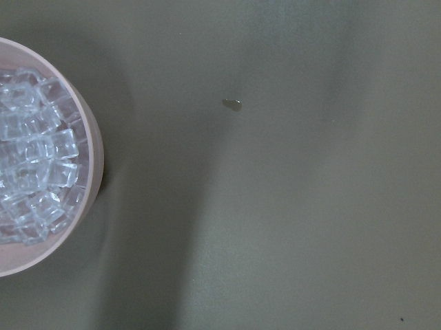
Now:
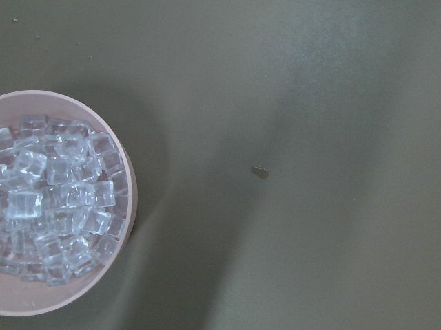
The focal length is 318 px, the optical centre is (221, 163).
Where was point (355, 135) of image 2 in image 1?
[330, 52]
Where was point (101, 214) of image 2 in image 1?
[67, 166]
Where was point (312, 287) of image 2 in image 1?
[296, 214]
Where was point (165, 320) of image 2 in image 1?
[153, 264]
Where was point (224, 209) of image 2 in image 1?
[199, 148]
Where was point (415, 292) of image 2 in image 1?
[399, 207]
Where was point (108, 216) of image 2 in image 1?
[74, 167]
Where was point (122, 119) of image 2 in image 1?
[77, 64]
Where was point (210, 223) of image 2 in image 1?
[186, 164]
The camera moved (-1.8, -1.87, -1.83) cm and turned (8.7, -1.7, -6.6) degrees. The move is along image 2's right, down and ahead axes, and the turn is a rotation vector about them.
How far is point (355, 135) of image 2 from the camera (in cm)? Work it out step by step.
Same point in image 1: (330, 52)
Lens distortion: small
With the camera's turn undone = (330, 52) rotated by (-8.7, 1.7, 6.6) degrees = (345, 116)
Parallax in y = 116 - 135 = -19 px
Pixels from centre = 116 - 163 = -47 px
Depth = (focal length × move down - pixels from centre × move ahead) / parallax = (318 × (-1.87) - (-47) × (-1.83)) / (-19) = (-594.66 - 86.01) / (-19) = -680.67 / (-19) = 35.8 cm
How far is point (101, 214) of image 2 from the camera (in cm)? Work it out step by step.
Same point in image 1: (67, 166)
Lens distortion: small
With the camera's turn undone = (67, 166) rotated by (-8.7, 1.7, 6.6) degrees = (75, 197)
Parallax in x = 75 - 101 = -26 px
Pixels from centre = 75 - 221 = -146 px
Depth = (focal length × move right - pixels from centre × move ahead) / parallax = (318 × (-1.8) - (-146) × (-1.83)) / (-26) = (-572.4 - 267.18) / (-26) = -839.58 / (-26) = 32.3 cm
